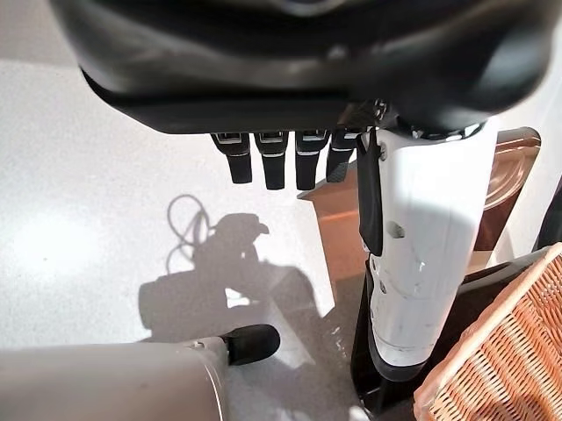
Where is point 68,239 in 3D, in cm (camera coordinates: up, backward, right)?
(-6.0, -49.8, -39.3)

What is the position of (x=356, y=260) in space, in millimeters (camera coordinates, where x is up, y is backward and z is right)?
(-120, -628, 143)

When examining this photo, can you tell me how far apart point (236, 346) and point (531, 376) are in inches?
16.08

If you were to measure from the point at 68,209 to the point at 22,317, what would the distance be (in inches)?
7.37

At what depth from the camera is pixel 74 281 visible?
0.485 metres

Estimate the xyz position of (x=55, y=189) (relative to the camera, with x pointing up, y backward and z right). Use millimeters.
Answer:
(29, -514, -428)

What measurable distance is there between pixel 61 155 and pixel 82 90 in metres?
0.146

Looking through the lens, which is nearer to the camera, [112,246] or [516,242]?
[112,246]

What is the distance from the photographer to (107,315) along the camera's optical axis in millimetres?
484

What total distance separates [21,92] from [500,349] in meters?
0.877

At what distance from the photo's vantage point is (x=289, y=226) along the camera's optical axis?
1.998 ft

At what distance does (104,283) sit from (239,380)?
0.962ft

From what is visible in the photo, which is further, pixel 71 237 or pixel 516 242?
pixel 516 242

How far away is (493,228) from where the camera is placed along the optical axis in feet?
1.986

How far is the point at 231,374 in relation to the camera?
50.7cm

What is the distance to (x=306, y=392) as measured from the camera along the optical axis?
1.746 feet

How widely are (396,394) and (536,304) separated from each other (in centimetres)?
24.3

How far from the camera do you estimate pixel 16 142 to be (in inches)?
20.39

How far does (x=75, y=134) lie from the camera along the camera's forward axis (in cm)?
54.8

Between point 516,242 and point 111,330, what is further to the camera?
point 516,242

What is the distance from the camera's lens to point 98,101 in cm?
57.7
